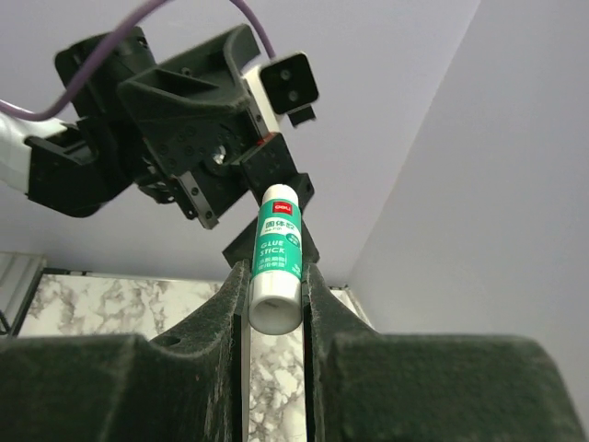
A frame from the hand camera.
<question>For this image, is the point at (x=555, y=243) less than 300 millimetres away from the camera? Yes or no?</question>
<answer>no</answer>
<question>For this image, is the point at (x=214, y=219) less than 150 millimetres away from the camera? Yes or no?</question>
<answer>no</answer>
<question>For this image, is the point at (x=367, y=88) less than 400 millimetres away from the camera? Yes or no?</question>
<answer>no</answer>
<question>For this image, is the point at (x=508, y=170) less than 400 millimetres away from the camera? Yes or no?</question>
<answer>no</answer>
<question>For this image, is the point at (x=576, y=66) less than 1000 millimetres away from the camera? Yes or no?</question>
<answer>yes</answer>
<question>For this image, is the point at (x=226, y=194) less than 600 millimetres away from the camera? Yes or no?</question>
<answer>yes</answer>
